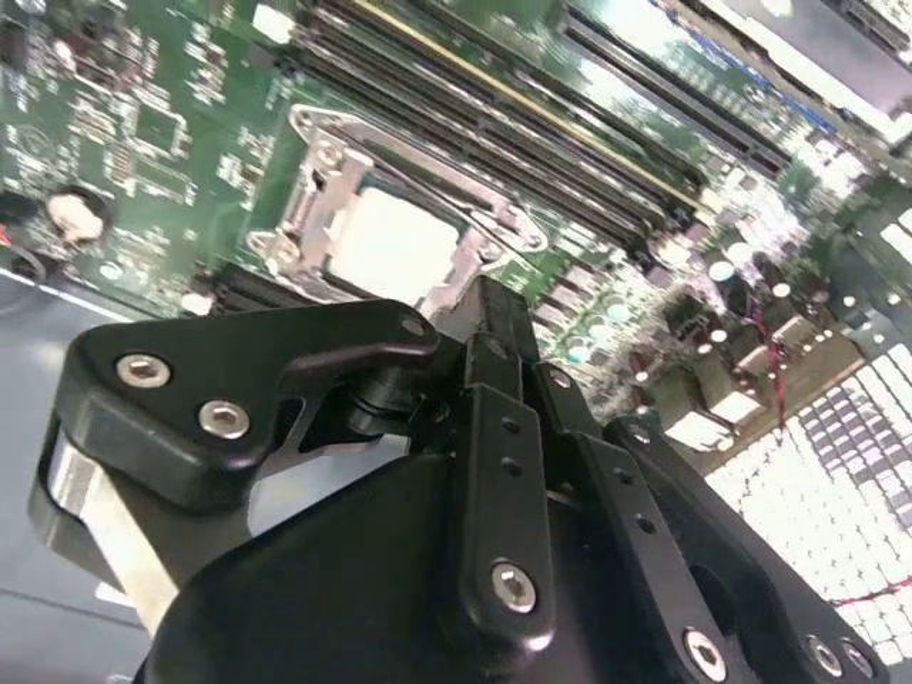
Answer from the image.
Find the true width of the cpu at pixel (392, 242). Tell me briefly.
4.5 centimetres wide.

